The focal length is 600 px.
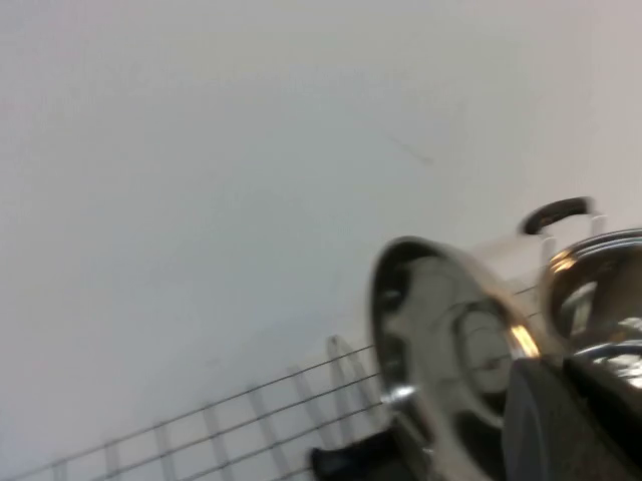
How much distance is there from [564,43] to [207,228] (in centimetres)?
35.5

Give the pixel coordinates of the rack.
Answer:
[238, 444]

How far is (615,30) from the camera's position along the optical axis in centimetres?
55.1

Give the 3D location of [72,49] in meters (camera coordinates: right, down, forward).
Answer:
(-0.162, -0.132, 0.404)

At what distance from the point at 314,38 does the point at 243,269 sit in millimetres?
211

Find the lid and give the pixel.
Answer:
(441, 341)

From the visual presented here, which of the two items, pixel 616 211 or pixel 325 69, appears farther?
pixel 616 211

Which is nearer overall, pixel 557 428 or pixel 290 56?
pixel 557 428

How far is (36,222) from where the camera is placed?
18.13 inches

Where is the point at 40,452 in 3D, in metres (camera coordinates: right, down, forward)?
(-0.266, 0.197, 0.588)

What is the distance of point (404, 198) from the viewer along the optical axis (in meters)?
0.58

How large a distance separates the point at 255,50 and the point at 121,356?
0.979ft

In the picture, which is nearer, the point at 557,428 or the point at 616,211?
the point at 557,428

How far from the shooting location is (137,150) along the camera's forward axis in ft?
1.51

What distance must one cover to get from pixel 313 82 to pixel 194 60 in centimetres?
9.7

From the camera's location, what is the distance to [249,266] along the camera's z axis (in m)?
0.56

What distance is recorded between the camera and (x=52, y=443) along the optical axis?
1.928 feet

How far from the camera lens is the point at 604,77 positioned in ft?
1.88

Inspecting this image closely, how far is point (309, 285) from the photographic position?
1.950 feet
